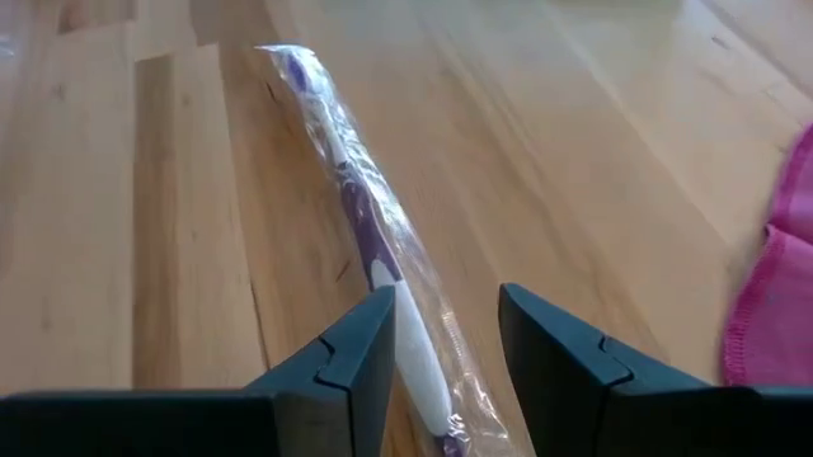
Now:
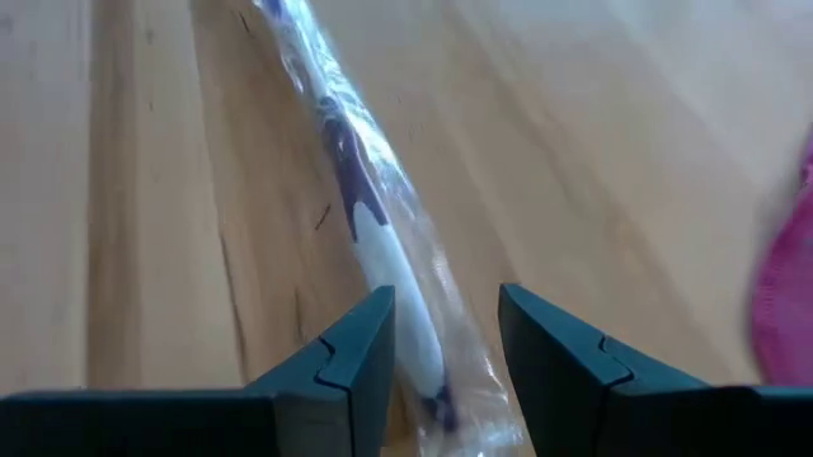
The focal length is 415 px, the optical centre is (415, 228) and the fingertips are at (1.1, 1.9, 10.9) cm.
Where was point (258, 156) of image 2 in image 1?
[284, 216]
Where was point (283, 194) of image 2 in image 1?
[307, 252]
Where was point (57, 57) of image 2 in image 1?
[105, 120]
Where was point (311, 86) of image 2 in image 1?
[332, 152]
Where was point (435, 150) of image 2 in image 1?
[442, 213]
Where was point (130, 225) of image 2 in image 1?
[170, 276]
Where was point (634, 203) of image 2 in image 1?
[620, 263]
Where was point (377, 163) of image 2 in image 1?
[392, 224]
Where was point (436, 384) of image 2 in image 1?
[444, 424]
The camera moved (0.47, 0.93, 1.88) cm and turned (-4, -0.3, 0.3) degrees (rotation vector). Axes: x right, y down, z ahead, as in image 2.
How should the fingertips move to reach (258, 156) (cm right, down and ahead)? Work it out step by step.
Match in image 1: (284, 216)
Lens distortion: small
Without the rotation = (284, 216) rotated by (4, 0.3, -0.3) degrees = (286, 188)
Shift in y = 188 − 156 = 32 px
Pixels from centre = 188 − 228 = -40 px
Depth = (focal length × move down − pixels from centre × move ahead) / shift = (415 × 0.93 − (-40) × 1.88) / 32 = (385.95 − (-75.2)) / 32 = 461.15 / 32 = 14.4 cm
Right of the camera = (x − centre x) × depth / focal length = (258 − 415) × 14.4 / 415 = -5.4 cm
Down from the camera = (y − centre y) × depth / focal length = (156 − 228) × 14.4 / 415 = -2.5 cm
Offset = (right, down, depth) − fingertips = (-5.4, -2.5, 14.4) − (1.1, 1.9, 10.9) = (-6.5, -4.4, 3.5) cm
Is that point where the fingertips would close? no
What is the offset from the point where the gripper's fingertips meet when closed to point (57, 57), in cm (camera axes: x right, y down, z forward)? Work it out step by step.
Match in image 1: (105, 120)
Lens distortion: small
Without the rotation = (105, 120) rotated by (4, 0.3, -0.3) degrees = (101, 91)
Shift in x = 101 − 57 = 44 px
Pixels from centre = 101 − 415 = -314 px
Depth = (focal length × move right − pixels from centre × move ahead) / shift = (415 × 0.47 − (-314) × 1.88) / 44 = (195.05 − (-590.32)) / 44 = 785.37 / 44 = 17.8 cm
Right of the camera ≈ -15.6 cm
Down from the camera ≈ -7.4 cm
Offset = (right, down, depth) − fingertips = (-15.6, -7.4, 17.8) − (1.1, 1.9, 10.9) = (-16.7, -9.3, 6.9) cm
Is that point where the fingertips would close? no
